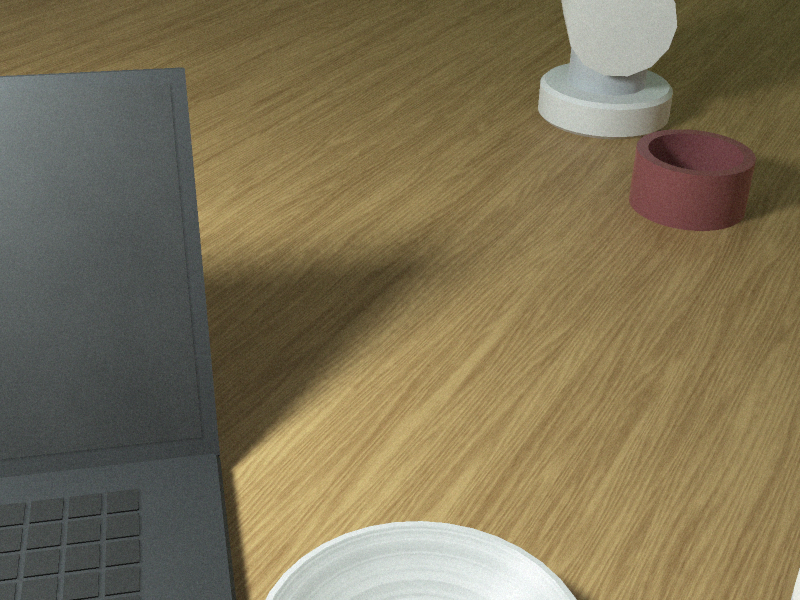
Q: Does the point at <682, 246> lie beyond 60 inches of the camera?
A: nope
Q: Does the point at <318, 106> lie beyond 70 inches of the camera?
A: nope
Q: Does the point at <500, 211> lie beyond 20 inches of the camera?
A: yep
